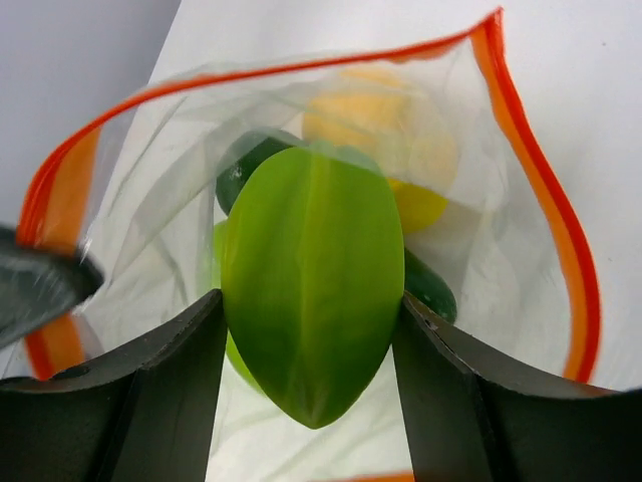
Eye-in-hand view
Hey, how wide's the light-green plastic fruit at pixel (313, 270) in inches? Answer: 2.4 in
Length of the light-green plastic fruit at pixel (313, 270) in inches? Answer: 3.5 in
Camera-to-light-green plastic fruit at pixel (313, 270) range in inches? Answer: 4.6 in
